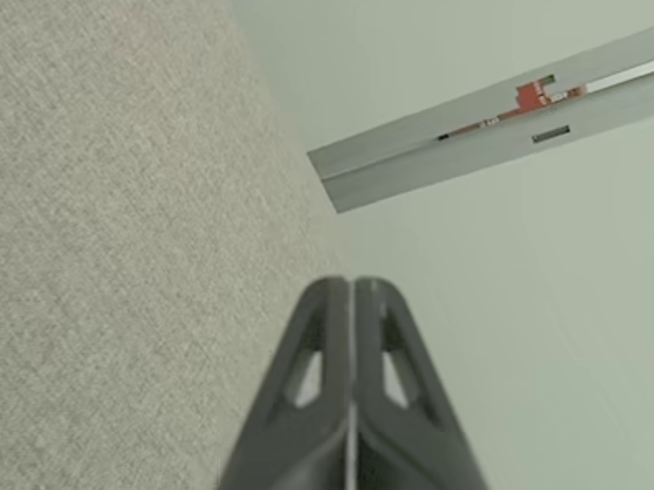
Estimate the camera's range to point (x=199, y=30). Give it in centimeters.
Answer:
36.6 cm.
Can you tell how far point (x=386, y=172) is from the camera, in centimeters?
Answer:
81.6 cm.
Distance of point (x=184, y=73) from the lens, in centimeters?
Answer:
33.9 cm.
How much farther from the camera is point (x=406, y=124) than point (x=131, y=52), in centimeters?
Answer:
48.1 cm.
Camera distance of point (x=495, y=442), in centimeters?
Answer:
97.7 cm.
